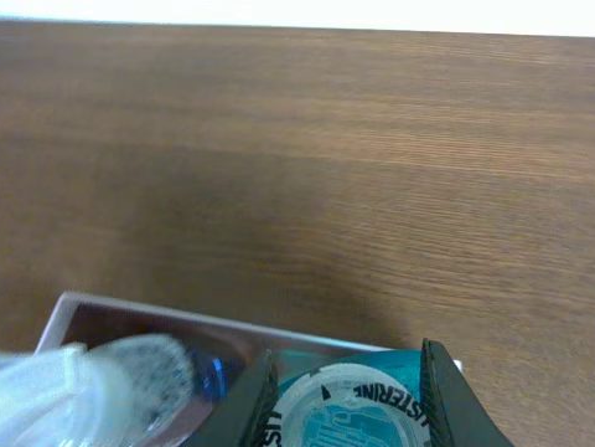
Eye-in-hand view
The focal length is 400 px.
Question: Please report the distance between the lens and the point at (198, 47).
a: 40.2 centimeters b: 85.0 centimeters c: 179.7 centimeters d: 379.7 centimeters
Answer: a

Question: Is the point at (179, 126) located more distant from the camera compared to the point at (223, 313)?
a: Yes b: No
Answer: a

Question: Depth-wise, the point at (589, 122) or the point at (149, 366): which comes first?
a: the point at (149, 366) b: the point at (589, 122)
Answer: a

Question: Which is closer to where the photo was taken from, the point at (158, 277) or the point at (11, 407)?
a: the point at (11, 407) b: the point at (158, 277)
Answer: a

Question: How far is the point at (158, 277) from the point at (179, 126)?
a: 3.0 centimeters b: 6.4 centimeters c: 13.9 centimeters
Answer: c

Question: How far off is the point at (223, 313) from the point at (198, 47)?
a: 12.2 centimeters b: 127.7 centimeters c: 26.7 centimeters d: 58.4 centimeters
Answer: c

